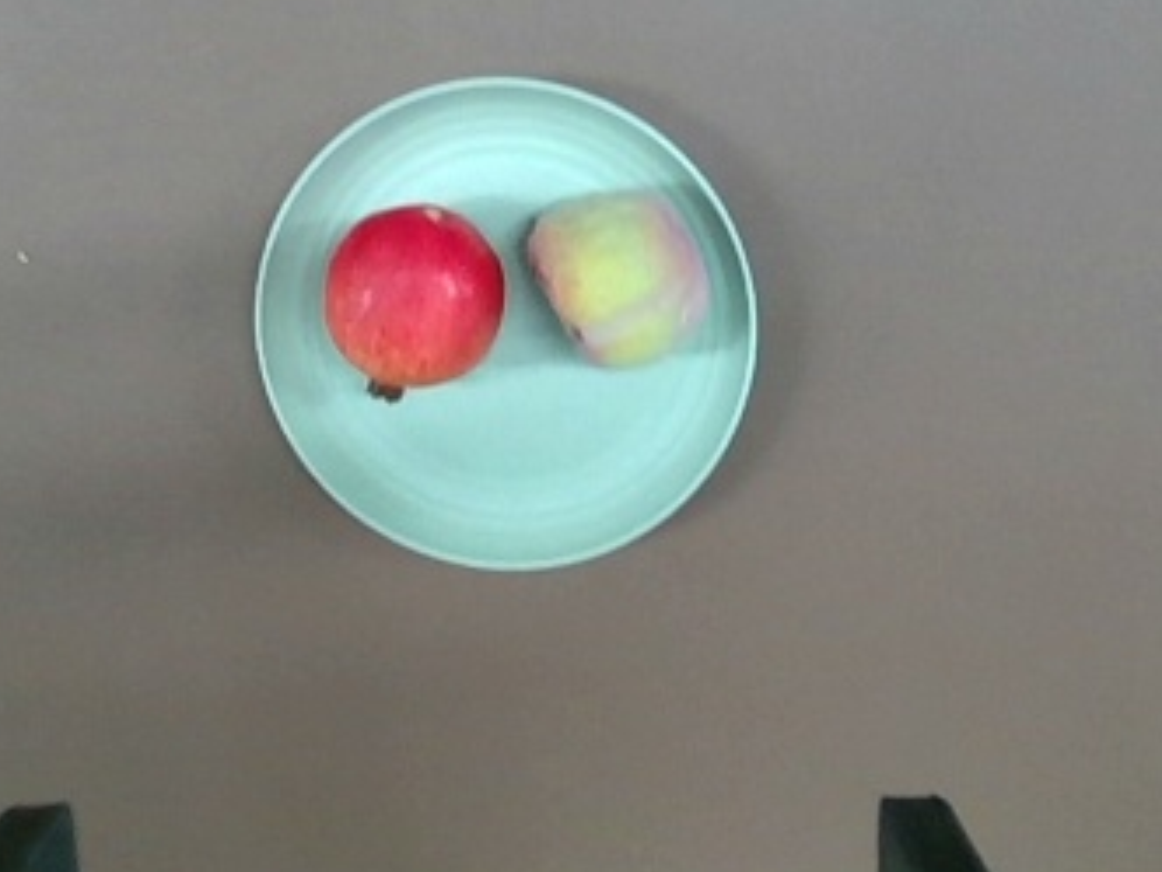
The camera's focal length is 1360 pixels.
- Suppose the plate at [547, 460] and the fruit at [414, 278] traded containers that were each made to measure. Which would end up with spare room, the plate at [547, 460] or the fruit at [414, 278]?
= the fruit
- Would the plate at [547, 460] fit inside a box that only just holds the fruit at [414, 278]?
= no
